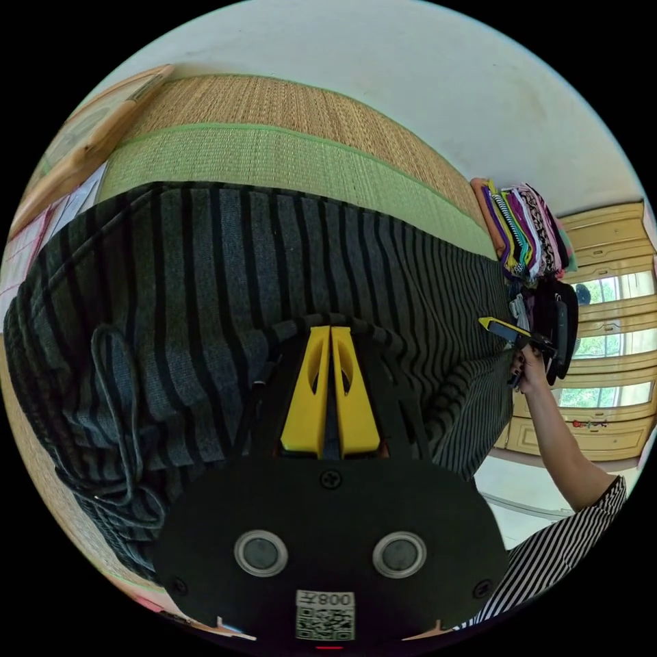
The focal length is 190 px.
[INFO] distance camera to point (429, 309): 24.1 cm.
[INFO] distance camera to point (267, 189): 13.7 cm.
[INFO] distance camera to point (230, 285): 12.8 cm.
[INFO] distance camera to point (400, 314): 21.1 cm.
[INFO] distance camera to point (272, 208): 14.0 cm.
[INFO] distance camera to point (482, 246): 44.7 cm.
[INFO] distance camera to point (239, 230): 12.9 cm.
